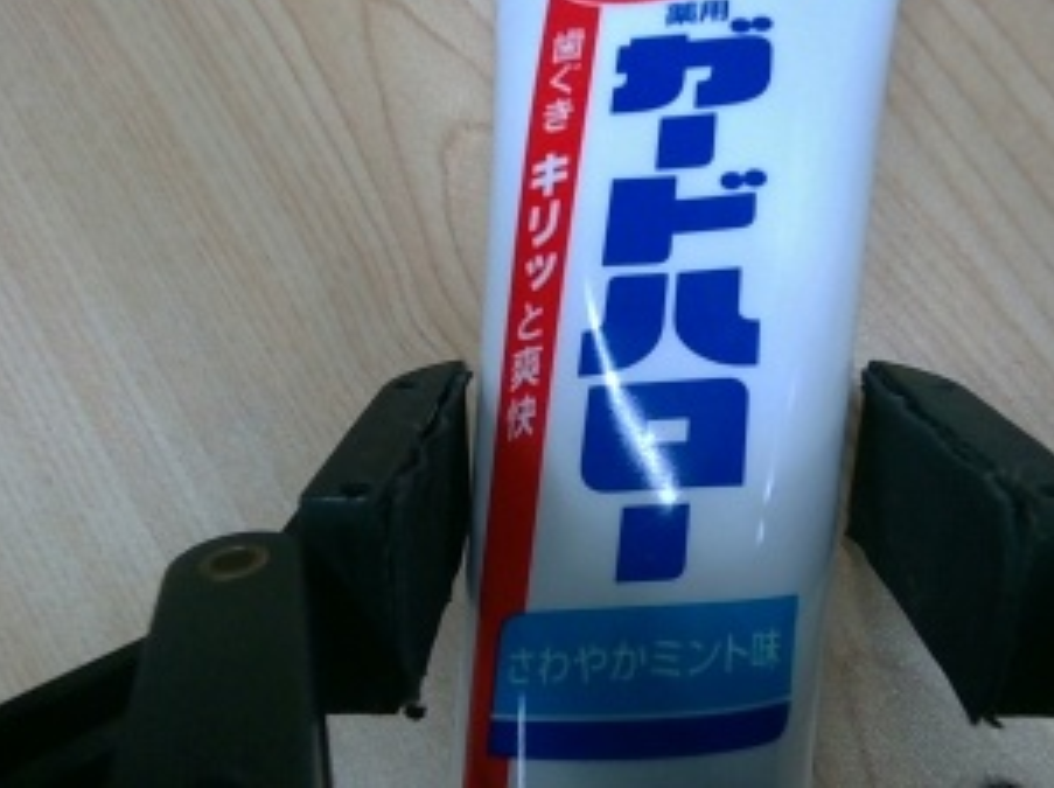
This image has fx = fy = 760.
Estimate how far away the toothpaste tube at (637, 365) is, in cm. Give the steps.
Real size: about 3.8 cm
Edges: (487, 358), (850, 375)
Size in pixels = sqrt((850 - 487)^2 + (375 - 358)^2) = 363 px
Depth = focal length * real size / size in pixels = 760 * 3.8 / 363 = 8.0 cm
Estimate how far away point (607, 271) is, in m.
0.081
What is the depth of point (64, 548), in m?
0.119
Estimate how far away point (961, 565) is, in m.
0.072
